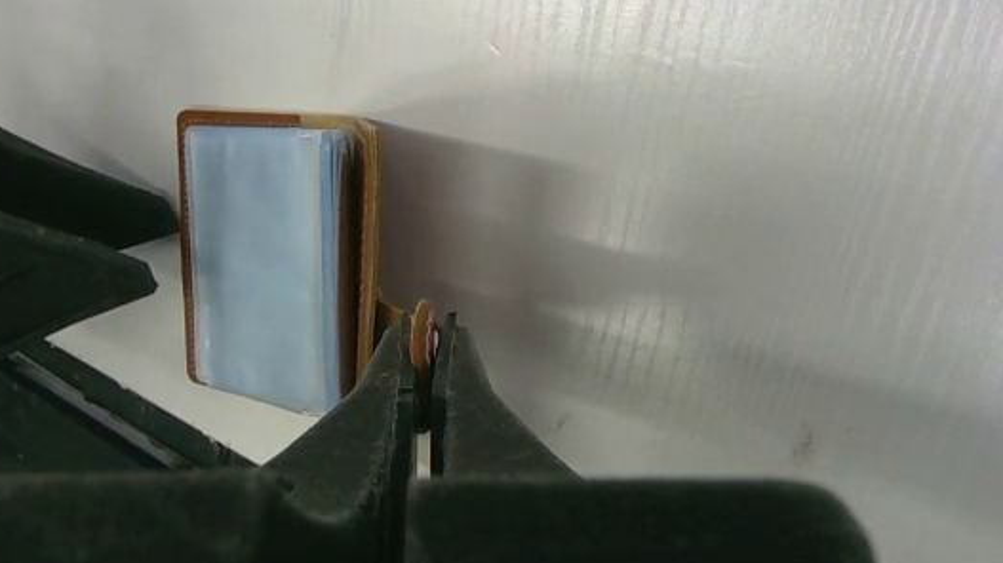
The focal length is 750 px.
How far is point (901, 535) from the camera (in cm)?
16.4
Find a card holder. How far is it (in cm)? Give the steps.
Pixel: (265, 303)
Opposite edges: (274, 403), (279, 114)
Size in the image = sqrt((279 - 274)^2 + (403 - 114)^2) = 289 px
True size: about 9.6 cm
Distance from the camera = focal length * true size / size in the image = 750 * 9.6 / 289 = 24.9 cm
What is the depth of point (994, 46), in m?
0.142
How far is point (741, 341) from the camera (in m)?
0.177
